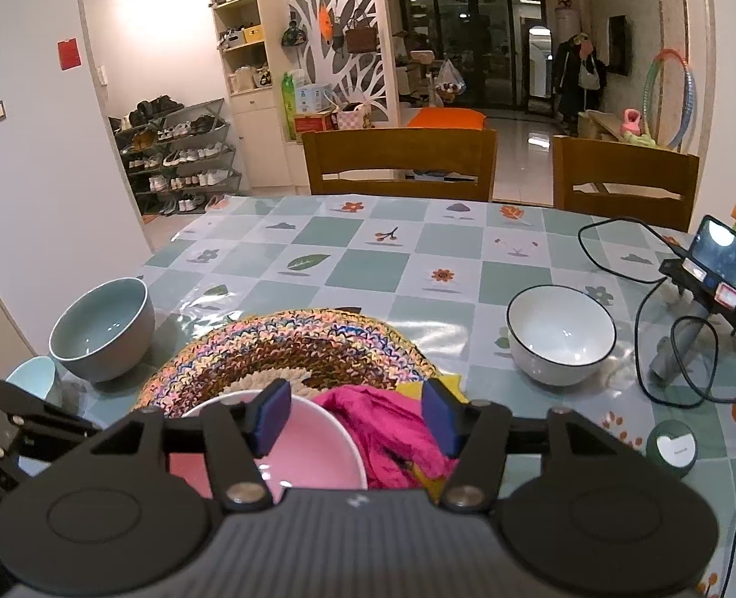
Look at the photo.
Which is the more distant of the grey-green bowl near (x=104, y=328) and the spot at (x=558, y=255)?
the spot at (x=558, y=255)

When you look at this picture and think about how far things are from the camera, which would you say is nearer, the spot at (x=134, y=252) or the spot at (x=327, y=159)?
the spot at (x=327, y=159)

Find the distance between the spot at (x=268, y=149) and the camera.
roughly 2489 mm

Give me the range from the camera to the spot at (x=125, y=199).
roughly 1473 mm

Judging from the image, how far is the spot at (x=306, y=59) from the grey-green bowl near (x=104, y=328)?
roughly 2560 mm

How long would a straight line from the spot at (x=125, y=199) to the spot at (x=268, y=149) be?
roughly 1264 mm

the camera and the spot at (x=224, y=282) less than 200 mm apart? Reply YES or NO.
NO

